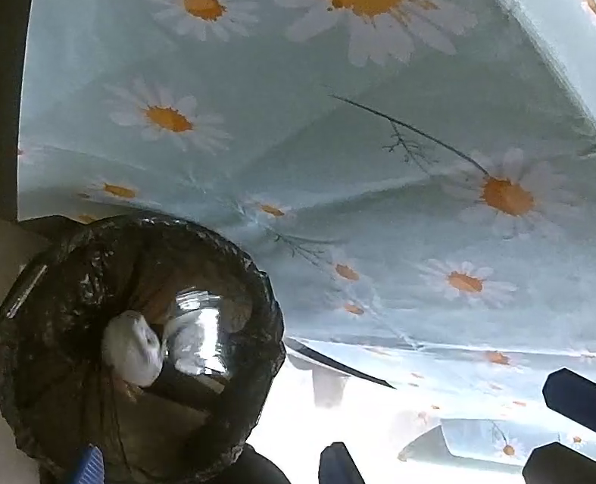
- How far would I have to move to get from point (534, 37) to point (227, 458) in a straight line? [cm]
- 40.4cm
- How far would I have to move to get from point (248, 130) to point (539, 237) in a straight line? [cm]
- 13.8cm
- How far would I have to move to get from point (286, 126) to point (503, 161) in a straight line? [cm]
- 8.9cm
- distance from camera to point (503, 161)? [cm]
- 15.8cm
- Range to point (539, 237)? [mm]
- 190mm
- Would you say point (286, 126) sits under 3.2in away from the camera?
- Nope
